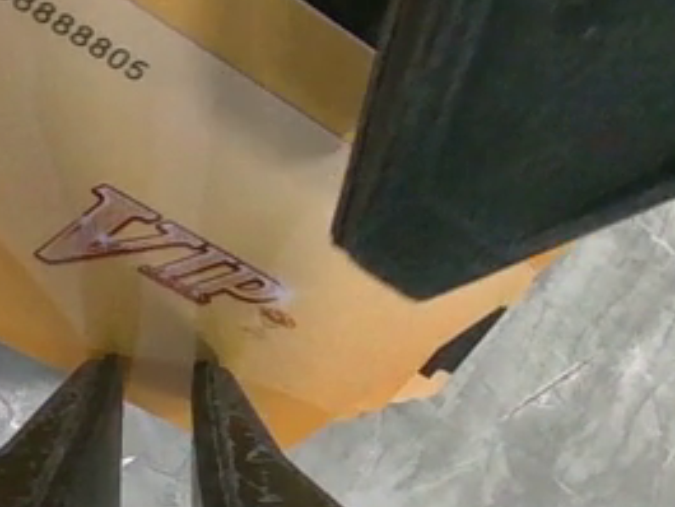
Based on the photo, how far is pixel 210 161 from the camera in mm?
126

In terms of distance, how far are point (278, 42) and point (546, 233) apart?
3.9 cm

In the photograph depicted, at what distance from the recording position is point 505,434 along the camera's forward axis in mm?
191

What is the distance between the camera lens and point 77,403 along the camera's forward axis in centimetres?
11.9

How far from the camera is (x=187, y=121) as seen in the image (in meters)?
0.122

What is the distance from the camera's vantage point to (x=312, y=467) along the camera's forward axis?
0.581ft

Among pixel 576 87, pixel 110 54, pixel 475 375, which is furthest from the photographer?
pixel 475 375

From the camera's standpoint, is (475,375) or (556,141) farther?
(475,375)

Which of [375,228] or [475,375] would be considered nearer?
[375,228]

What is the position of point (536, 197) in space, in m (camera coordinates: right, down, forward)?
(0.017, -0.005, 0.096)

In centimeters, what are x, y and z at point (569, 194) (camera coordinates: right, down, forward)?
(1.9, -0.5, 9.7)

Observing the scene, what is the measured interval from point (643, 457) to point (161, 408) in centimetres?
9.7

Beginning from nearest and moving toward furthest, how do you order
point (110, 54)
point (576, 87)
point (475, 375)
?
point (576, 87) < point (110, 54) < point (475, 375)

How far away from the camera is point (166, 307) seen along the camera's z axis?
0.455 ft

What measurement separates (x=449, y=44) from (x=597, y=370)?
12.3 centimetres

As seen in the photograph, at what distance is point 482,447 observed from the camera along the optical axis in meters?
0.190

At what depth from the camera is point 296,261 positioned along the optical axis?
13.7 cm

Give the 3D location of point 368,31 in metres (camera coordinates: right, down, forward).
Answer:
(0.003, -0.025, 0.125)

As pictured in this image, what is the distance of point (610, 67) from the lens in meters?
0.085

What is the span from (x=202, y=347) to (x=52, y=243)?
0.026m

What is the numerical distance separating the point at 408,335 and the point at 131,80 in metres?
0.054
